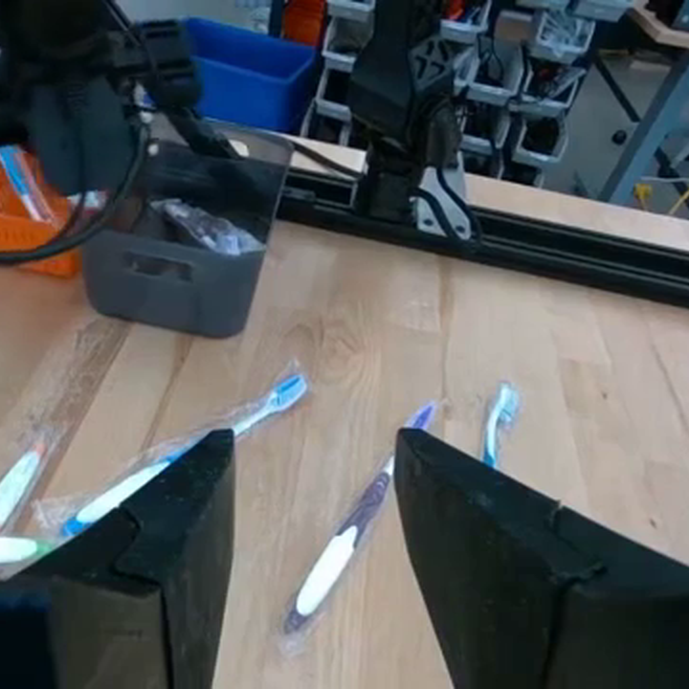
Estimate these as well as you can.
Q: After exchanging the two side halves of this picture, would the right half contain the blue-bristled toothbrush at (504, 410)?
a) yes b) no
A: b
Q: After mirroring the image top-to-bottom, on which side of the gripper, left or right, would the blue-bristled toothbrush at (504, 410) sit?
a) right b) left
A: a
Q: If this photo were cut into a left photo and a right photo, which one, left or right, would the grey bin at (163, 284) mostly fit into?
a) left b) right
A: a
